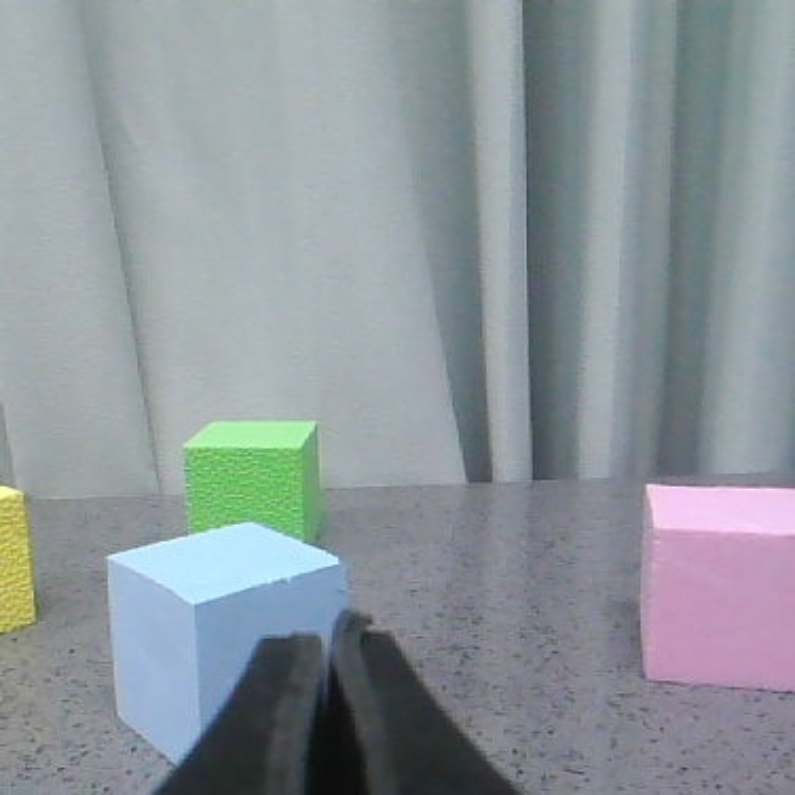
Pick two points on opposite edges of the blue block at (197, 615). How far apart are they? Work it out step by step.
True size ~ 7.9 cm
Edge pixels: (115, 682), (293, 539)
Apparent size = sqrt((293 - 115)**2 + (682 - 539)**2) = 228 px
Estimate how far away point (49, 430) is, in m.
0.642
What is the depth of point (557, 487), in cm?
64.6
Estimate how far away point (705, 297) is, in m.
0.667
